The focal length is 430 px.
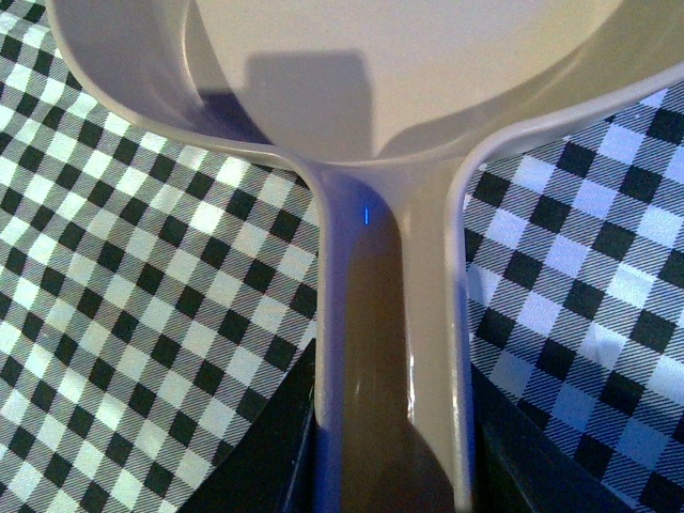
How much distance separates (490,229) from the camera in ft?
0.45

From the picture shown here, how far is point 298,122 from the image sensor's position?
15.5 cm

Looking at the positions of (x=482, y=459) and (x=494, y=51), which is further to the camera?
(x=494, y=51)

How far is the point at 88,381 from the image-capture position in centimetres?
16.3

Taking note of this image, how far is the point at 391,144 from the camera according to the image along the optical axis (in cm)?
14.5

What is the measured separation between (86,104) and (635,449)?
0.24 metres

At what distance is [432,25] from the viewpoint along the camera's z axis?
0.15m

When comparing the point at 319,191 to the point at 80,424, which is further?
the point at 80,424

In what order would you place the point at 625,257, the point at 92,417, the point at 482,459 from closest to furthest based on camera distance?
the point at 482,459 → the point at 625,257 → the point at 92,417

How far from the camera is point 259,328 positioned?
14.9 centimetres

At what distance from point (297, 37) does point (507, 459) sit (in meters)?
0.16

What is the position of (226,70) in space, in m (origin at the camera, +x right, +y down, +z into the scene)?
(-0.045, -0.075, 0.166)

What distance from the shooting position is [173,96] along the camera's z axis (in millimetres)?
159

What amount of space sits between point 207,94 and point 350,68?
0.184 feet

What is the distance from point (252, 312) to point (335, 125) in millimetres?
72

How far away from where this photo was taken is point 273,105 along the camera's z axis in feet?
0.52

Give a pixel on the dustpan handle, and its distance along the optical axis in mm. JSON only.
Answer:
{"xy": [391, 353], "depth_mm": 90}

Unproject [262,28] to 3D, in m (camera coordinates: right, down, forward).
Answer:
(-0.031, -0.092, 0.166)
